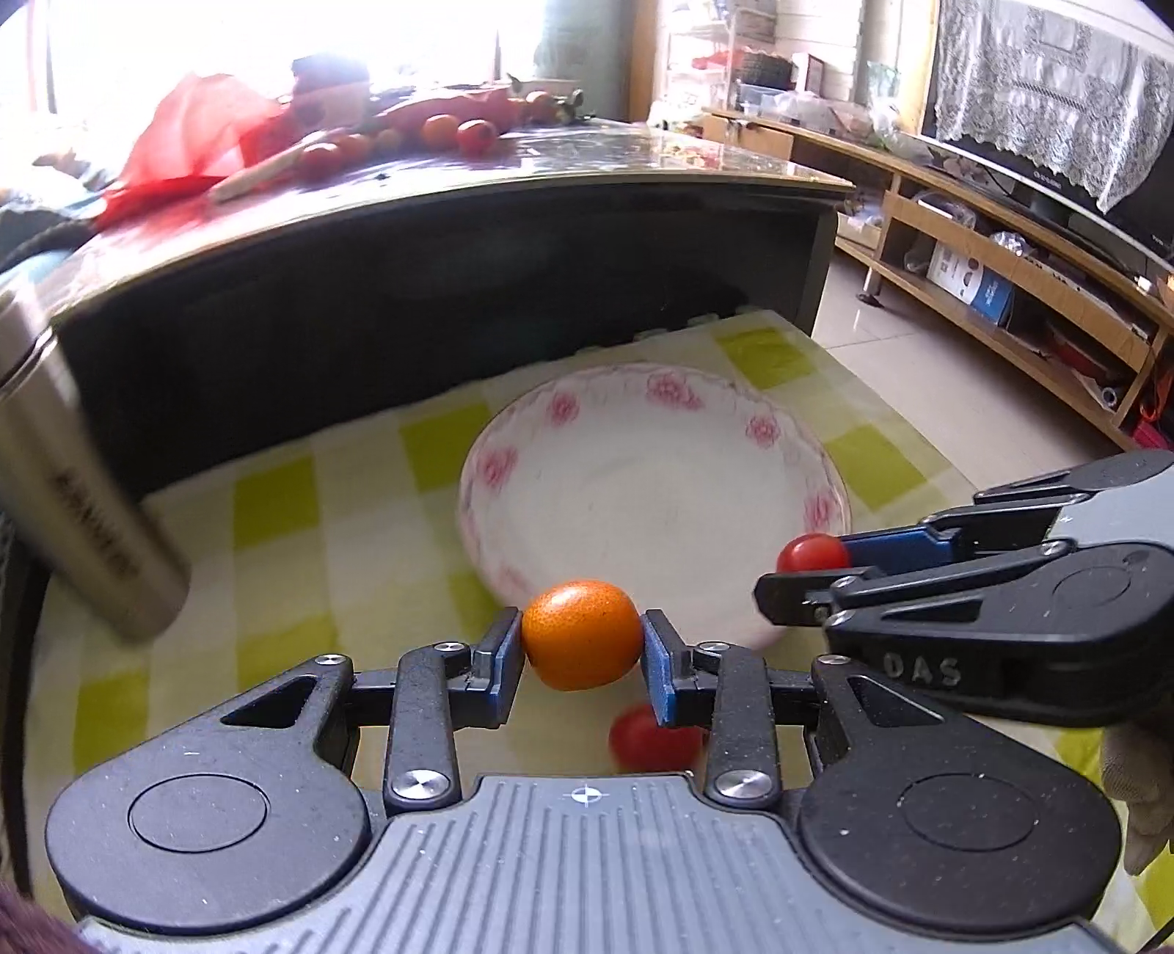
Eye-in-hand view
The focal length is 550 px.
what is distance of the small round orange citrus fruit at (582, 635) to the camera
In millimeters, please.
It's about 129 mm away.

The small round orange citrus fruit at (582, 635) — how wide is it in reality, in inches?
1.2 in, roughly.

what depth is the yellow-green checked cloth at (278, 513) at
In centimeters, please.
Around 26.8 cm.

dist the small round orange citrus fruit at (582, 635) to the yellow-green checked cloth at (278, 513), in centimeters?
About 21.9 cm.

